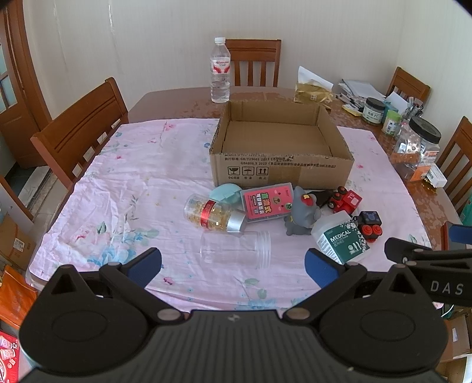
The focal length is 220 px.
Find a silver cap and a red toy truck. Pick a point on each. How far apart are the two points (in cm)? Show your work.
Silver cap: pixel (236, 222), depth ≈ 30.5 cm
Red toy truck: pixel (345, 200), depth ≈ 34.2 cm
Gap across the image ≈ 18.8 cm
Depth gap = 34.2 - 30.5 = 3.7 cm
Straight-line distance = √(gap across the image² + depth gap²) = √(18.8² + 3.7²) = 19.2 cm
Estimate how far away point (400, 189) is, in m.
0.39
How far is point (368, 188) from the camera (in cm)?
39.6
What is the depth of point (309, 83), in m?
0.63
